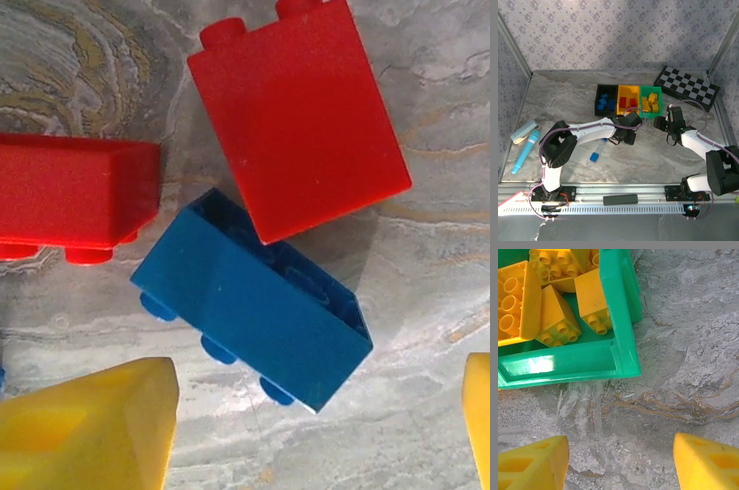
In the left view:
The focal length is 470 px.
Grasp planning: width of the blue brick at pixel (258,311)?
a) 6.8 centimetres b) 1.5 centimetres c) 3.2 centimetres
c)
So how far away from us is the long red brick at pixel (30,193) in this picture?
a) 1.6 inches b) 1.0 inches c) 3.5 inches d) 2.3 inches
c)
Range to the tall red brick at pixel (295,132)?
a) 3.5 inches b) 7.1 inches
a)
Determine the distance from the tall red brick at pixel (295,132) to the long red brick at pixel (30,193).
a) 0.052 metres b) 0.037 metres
a)
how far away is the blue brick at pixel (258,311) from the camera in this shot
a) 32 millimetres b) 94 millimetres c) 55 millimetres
b)
